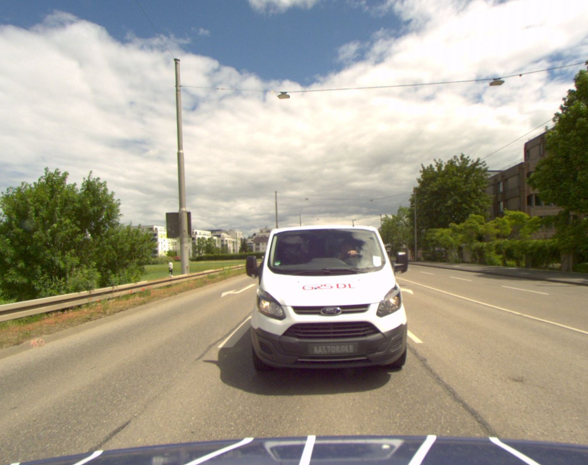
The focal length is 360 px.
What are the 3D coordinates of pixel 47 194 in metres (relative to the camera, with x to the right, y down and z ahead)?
(-5.58, -0.83, 8.52)

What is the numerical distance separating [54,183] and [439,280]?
17.5 m

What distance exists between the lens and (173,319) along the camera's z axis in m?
9.29

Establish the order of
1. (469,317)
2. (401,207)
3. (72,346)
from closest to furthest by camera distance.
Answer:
(72,346) → (469,317) → (401,207)

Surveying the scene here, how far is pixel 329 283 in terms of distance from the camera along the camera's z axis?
4.08 metres

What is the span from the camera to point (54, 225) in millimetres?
8302

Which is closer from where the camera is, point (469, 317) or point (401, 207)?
point (469, 317)

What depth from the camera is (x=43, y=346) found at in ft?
21.3

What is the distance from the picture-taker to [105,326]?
27.1ft

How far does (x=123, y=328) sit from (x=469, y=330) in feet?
25.1

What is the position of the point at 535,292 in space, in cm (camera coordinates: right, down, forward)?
(925, 232, 1298)

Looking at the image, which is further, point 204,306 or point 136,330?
point 204,306

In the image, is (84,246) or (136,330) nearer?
(136,330)

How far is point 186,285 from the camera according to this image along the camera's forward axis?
1537 centimetres

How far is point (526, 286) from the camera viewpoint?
15.5 m

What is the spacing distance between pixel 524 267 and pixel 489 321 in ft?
71.0

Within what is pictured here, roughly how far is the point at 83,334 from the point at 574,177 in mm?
23998

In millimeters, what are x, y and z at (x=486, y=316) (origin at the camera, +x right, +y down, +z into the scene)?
(4719, 2057, 8312)

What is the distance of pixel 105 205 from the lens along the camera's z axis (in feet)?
31.2

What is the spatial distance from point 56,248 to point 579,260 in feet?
94.5

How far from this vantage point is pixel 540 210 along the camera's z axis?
4607cm

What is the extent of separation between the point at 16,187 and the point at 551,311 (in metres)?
14.1

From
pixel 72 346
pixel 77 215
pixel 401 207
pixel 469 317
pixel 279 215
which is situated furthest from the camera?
pixel 401 207
